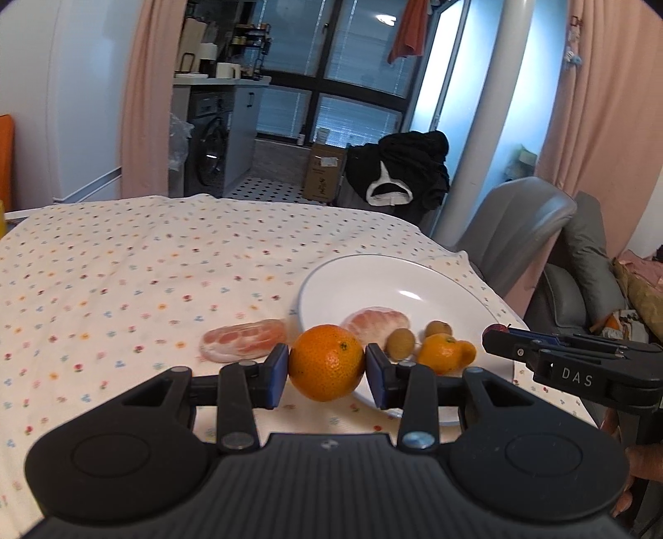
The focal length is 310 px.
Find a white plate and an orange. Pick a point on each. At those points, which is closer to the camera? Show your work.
White plate: pixel (346, 285), depth ≈ 30.6 cm
Orange: pixel (325, 363), depth ≈ 13.4 cm
Depths: 13.4 < 30.6
Closer to the camera: orange
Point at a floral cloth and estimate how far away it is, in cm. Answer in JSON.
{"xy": [111, 292], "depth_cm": 24.4}
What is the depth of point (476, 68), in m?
1.144
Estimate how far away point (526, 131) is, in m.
1.006
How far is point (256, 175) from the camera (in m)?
2.688
